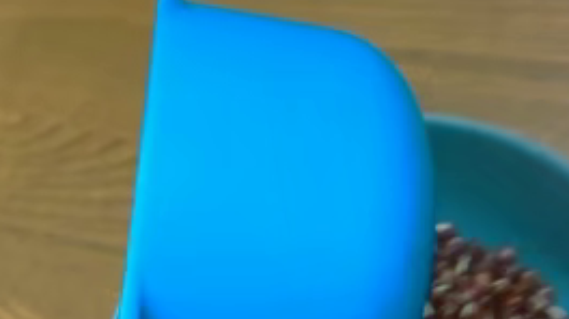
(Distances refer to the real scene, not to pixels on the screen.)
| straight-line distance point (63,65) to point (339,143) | 43 centimeters. |
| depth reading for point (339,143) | 10 centimeters. |
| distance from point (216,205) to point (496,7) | 32 centimeters. |
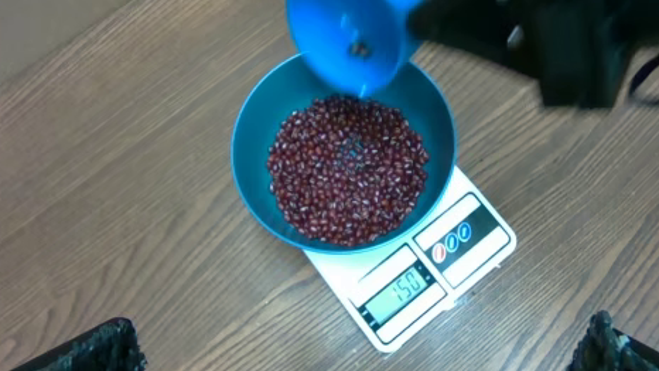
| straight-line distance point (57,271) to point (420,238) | 34 centimeters. |
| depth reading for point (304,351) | 40 centimeters. |
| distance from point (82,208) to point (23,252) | 7 centimeters. |
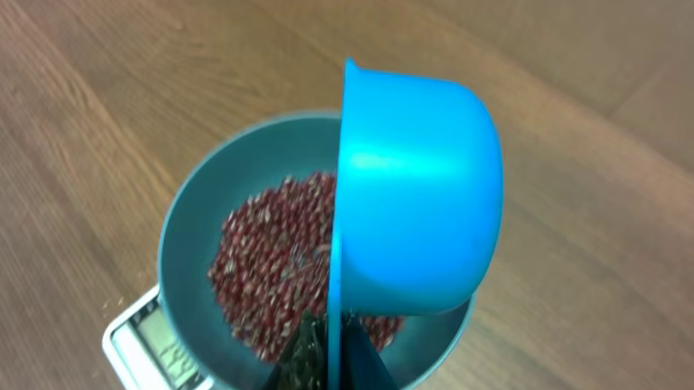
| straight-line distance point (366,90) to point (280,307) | 16 centimeters. |
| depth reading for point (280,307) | 23 centimeters. |
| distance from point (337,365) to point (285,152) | 19 centimeters. |
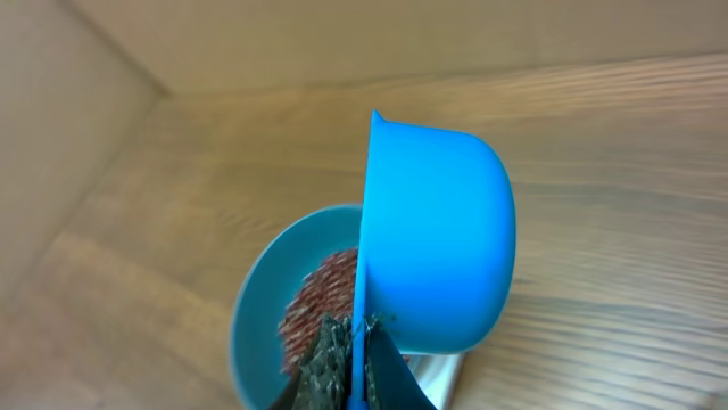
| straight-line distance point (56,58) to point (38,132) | 16 centimeters. |
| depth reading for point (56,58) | 76 centimeters. |
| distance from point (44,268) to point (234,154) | 48 centimeters. |
